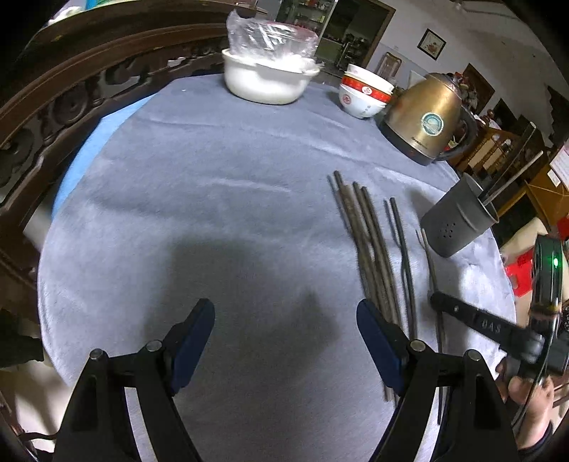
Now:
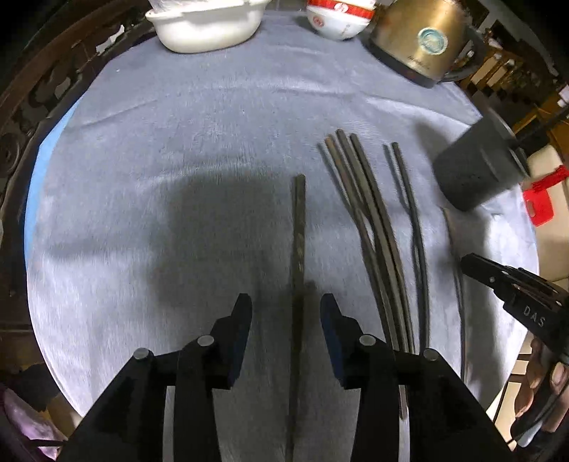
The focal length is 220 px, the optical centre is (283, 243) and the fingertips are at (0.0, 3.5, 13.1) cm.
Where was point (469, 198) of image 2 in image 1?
[448, 247]
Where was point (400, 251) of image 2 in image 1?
[393, 270]
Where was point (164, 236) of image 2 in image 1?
[201, 221]
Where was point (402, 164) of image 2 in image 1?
[397, 213]
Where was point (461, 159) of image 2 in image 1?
[441, 210]
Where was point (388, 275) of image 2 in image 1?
[382, 284]
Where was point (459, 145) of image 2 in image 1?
[441, 202]
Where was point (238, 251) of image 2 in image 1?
[252, 248]
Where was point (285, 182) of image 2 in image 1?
[306, 210]
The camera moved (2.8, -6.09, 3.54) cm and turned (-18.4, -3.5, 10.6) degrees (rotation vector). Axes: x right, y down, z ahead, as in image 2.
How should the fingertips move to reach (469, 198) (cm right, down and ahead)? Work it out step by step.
Same point in image 1: (448, 247)
Lens distortion: large, but it mostly cancels out here
With the camera's turn undone = (448, 247) rotated by (18.4, 3.5, -10.6) degrees = (474, 136)
Disparity in y = 136 − 198 = -62 px
Pixels from centre = 136 − 243 = -107 px
Depth = (focal length × move down − pixels from centre × move ahead) / disparity = (220 × (-6.09) − (-107) × 3.54) / (-62) = (-1339.8 − (-378.78)) / (-62) = -961.02 / (-62) = 15.5 cm
Right of the camera ≈ 18.4 cm
Down from the camera ≈ -4.5 cm
Offset = (right, down, depth) − fingertips = (18.4, -4.5, 15.5) − (0.0, 3.5, 13.1) = (18.4, -8.0, 2.4) cm
Would closing now pinch that exact spot? no
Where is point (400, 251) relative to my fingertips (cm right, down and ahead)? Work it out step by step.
Same point in image 1: (393, 270)
Lens distortion: large, but it mostly cancels out here
With the camera's turn undone = (393, 270) rotated by (18.4, 3.5, -10.6) degrees = (410, 175)
Disparity in y = 175 − 251 = -76 px
Pixels from centre = 175 − 243 = -68 px
Depth = (focal length × move down − pixels from centre × move ahead) / disparity = (220 × (-6.09) − (-68) × 3.54) / (-76) = (-1339.8 − (-240.72)) / (-76) = -1099.08 / (-76) = 14.5 cm
Right of the camera ≈ 8.7 cm
Down from the camera ≈ 0.5 cm
Offset = (right, down, depth) − fingertips = (8.7, 0.5, 14.5) − (0.0, 3.5, 13.1) = (8.7, -3.0, 1.4) cm
Would closing now pinch that exact spot? no
